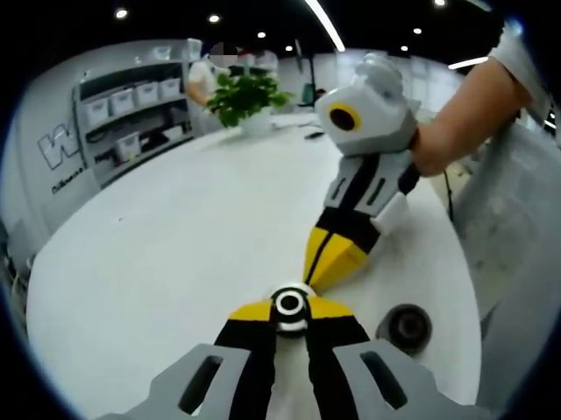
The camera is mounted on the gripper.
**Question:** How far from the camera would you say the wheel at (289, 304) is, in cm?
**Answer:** 12.5 cm

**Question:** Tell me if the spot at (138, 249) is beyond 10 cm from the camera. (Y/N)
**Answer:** Y

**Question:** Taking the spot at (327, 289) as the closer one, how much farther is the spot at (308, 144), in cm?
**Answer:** 38.8 cm

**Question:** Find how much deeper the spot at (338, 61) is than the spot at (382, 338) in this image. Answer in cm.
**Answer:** 353.8 cm

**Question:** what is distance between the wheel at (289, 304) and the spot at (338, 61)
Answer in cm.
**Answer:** 566.8 cm

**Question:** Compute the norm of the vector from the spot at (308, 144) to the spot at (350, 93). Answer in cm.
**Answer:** 44.3 cm

